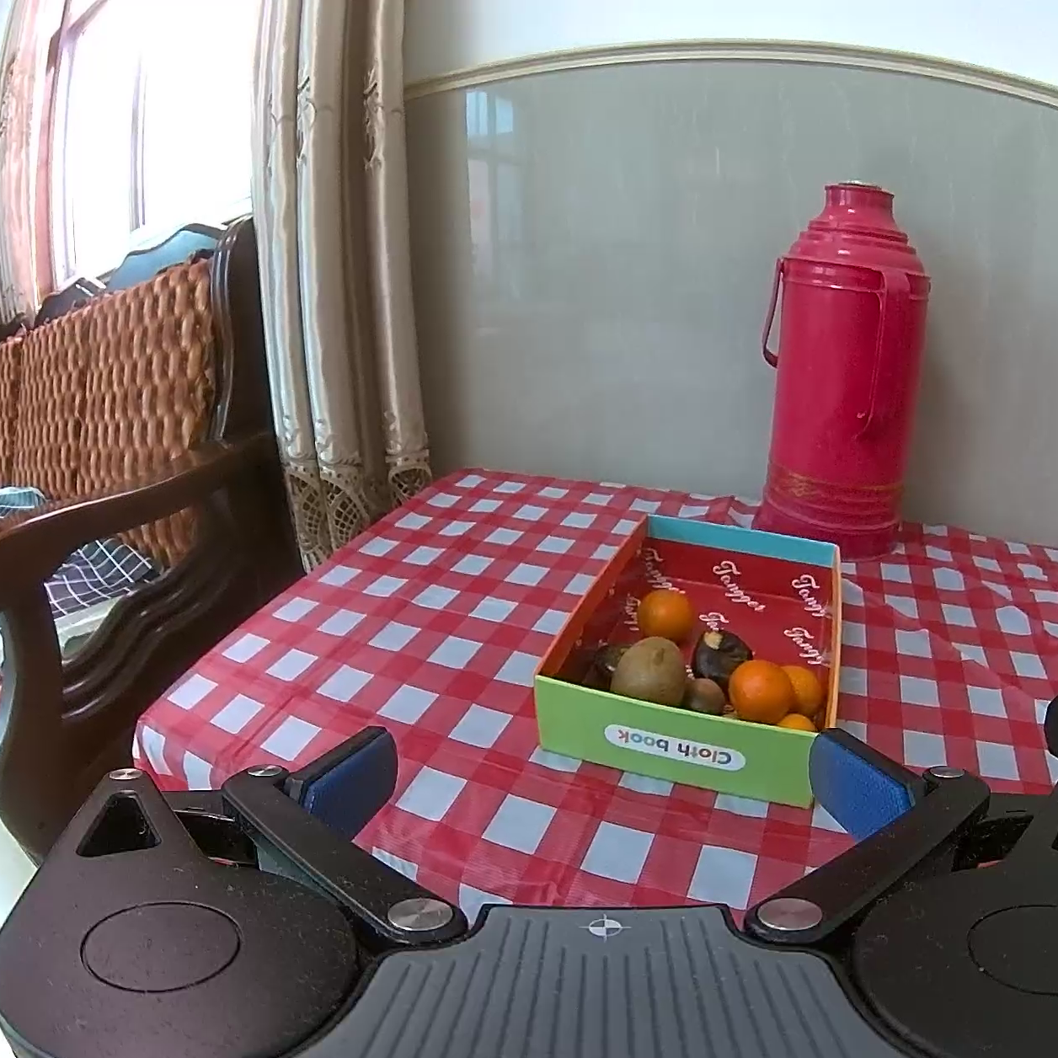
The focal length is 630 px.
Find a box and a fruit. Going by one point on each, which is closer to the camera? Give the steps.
Box: pixel (772, 590), depth ≈ 52.5 cm
Fruit: pixel (649, 674), depth ≈ 35.3 cm
Comparison: 35.3 < 52.5
Answer: fruit
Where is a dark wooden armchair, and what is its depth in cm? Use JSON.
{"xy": [130, 408], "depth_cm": 80.6}
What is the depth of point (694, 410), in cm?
72.9
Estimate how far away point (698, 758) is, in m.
0.330
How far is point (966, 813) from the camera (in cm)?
7.8
